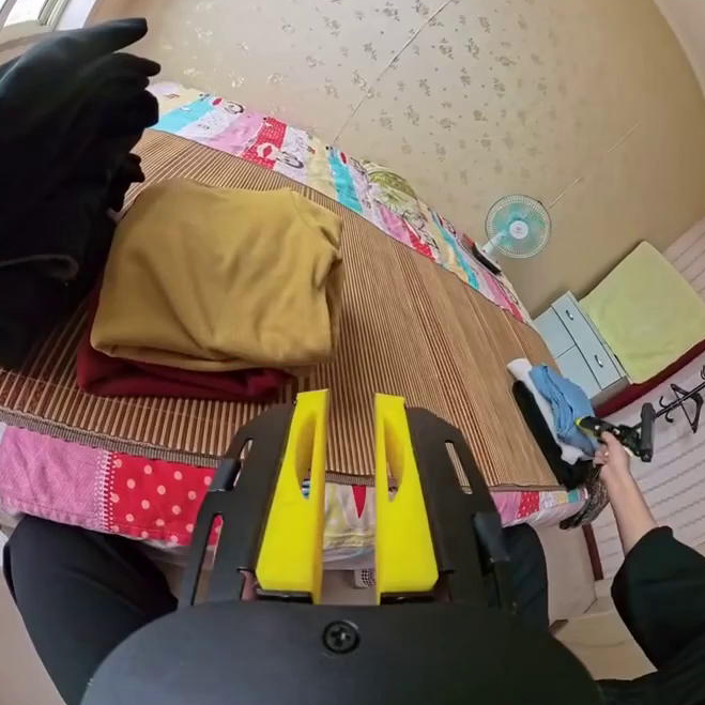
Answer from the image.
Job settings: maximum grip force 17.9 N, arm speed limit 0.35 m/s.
The point at x=476, y=428 vs the point at x=219, y=249: how much deeper into the scene is the first?
Answer: About 38.0cm
Compare the depth of the point at x=369, y=346 and the point at x=261, y=138; which is closer to the camera?
Answer: The point at x=369, y=346
Can you tell how much farther the camera is from the point at x=509, y=244 than from the mustard garment @ x=217, y=274?
Answer: About 140.7cm
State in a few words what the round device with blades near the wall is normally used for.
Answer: Blowing air to cool people
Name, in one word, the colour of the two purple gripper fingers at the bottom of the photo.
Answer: Yellow
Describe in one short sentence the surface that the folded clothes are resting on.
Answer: They are resting on a brown slatted mat spread over a bed.
Kindly provide the distance between the mustard garment @ x=217, y=274 and the point at x=219, y=249.
Answer: About 3.4cm
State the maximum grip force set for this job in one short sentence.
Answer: The maximum grip force is 17.9 N.
